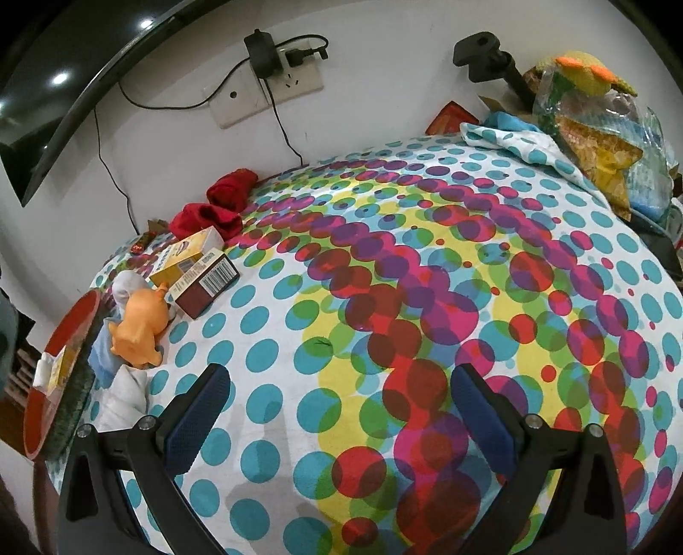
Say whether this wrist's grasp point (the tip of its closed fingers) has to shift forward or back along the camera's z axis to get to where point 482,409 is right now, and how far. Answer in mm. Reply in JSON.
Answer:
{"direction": "back", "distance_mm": 52}

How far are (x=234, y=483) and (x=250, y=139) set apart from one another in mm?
424

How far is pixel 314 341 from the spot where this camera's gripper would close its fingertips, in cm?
3.3

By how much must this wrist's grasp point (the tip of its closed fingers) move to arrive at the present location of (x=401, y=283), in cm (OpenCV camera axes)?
(3.8, -4.1, 3.7)

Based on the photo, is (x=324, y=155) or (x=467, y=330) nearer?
(x=467, y=330)

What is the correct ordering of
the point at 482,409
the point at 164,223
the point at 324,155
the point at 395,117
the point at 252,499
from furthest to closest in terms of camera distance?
the point at 164,223 > the point at 324,155 > the point at 395,117 > the point at 252,499 > the point at 482,409

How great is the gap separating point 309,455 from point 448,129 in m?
0.44

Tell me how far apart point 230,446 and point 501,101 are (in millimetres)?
548

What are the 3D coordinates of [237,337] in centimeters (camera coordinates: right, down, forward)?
(-7.4, 3.4, 17.8)

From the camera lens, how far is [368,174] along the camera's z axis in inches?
11.64

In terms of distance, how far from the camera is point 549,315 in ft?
0.38

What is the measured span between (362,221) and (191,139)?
1.102 ft

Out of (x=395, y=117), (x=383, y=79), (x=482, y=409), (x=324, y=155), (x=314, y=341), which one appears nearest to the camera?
(x=482, y=409)

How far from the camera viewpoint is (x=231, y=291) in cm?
21.9

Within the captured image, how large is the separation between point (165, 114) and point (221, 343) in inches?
15.48

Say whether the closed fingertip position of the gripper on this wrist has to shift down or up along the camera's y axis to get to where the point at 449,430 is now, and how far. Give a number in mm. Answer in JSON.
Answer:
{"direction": "down", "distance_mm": 26}

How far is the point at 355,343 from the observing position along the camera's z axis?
147mm

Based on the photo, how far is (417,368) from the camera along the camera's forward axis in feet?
0.41

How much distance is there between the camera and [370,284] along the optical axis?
0.17 meters

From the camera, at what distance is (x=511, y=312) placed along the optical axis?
0.413 ft

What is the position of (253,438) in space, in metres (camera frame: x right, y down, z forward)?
(-0.048, 0.081, 0.122)

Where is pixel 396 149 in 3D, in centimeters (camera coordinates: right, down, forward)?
(8.0, -20.3, 33.5)

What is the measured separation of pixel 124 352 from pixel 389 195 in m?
0.29

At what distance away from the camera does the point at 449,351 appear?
0.12 m

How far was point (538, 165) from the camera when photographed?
21.8 cm

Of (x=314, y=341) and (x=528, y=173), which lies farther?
(x=528, y=173)

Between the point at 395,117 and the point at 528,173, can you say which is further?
the point at 395,117
